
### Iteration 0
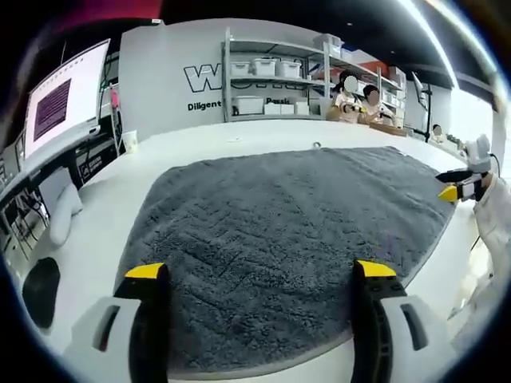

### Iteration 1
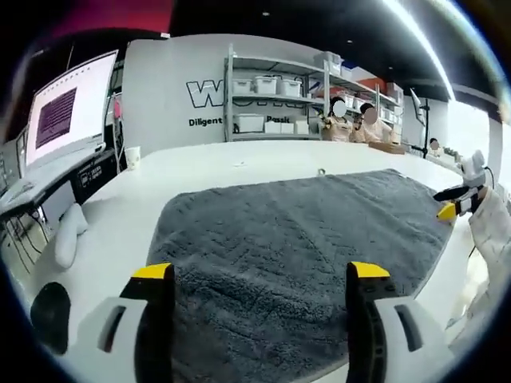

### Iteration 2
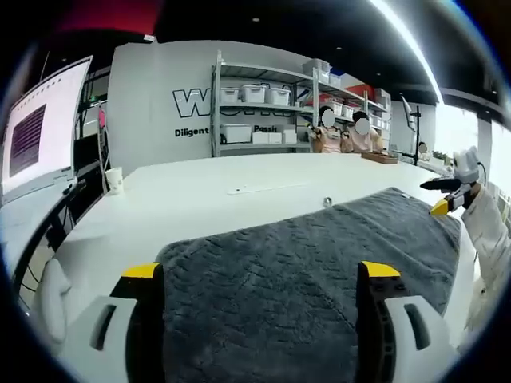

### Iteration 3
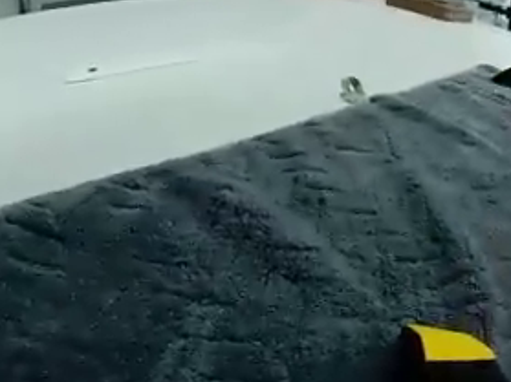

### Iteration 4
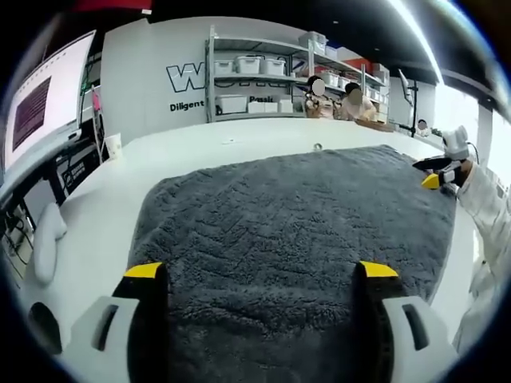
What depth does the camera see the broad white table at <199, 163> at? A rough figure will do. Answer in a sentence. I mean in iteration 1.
The camera is 21 inches from the broad white table at <199, 163>.
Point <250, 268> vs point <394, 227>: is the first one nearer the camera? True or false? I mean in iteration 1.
true
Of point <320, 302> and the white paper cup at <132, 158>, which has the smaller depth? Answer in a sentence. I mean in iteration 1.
It's point <320, 302>.
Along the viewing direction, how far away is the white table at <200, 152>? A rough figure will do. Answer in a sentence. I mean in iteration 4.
It's 15 inches away.
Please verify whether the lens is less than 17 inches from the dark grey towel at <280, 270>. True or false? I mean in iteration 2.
true
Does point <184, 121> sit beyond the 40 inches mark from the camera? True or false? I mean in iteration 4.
true
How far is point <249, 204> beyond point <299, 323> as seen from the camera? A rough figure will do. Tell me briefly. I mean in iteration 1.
7 inches farther.
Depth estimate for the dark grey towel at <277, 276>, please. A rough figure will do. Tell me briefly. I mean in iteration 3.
Around 6 inches.
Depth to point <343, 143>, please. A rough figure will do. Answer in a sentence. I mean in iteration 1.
I'd estimate 45 inches.
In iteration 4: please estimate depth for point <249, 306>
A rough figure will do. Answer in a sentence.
I'd say 3 inches.
